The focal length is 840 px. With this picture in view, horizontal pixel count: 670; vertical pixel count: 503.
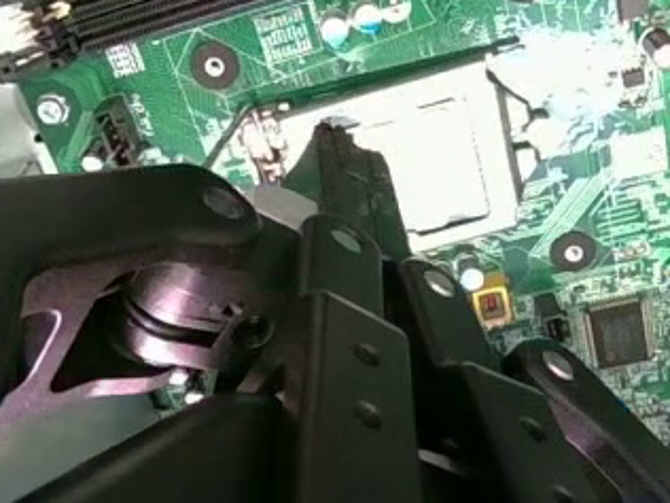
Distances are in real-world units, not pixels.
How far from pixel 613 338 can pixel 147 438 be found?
189 mm

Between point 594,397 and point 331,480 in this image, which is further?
point 594,397

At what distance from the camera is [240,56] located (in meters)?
0.204

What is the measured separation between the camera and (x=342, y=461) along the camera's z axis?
76 millimetres

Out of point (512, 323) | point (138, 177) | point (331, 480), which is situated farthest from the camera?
point (512, 323)

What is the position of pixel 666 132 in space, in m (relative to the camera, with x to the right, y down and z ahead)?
(0.082, -0.030, 0.213)

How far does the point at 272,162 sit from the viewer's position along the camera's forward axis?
0.213 m

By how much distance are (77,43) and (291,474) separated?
0.493 ft

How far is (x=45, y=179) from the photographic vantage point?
97mm

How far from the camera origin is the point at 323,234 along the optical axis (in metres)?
0.119

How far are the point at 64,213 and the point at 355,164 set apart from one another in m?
0.071

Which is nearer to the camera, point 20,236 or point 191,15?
point 20,236

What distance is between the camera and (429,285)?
5.02 inches

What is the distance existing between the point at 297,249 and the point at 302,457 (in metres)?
0.047

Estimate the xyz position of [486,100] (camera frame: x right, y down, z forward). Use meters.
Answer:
(0.036, -0.036, 0.205)

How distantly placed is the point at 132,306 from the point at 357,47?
0.113m

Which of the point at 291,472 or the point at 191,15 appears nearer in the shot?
the point at 291,472

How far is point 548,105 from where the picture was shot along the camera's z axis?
0.209 meters

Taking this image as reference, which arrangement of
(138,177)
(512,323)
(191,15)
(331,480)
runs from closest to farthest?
(331,480), (138,177), (191,15), (512,323)

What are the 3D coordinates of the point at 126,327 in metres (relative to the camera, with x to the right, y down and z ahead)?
(-0.028, 0.010, 0.110)

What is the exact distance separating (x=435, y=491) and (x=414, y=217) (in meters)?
0.131

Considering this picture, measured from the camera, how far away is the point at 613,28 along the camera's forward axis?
0.200m

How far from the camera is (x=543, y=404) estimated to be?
0.103m
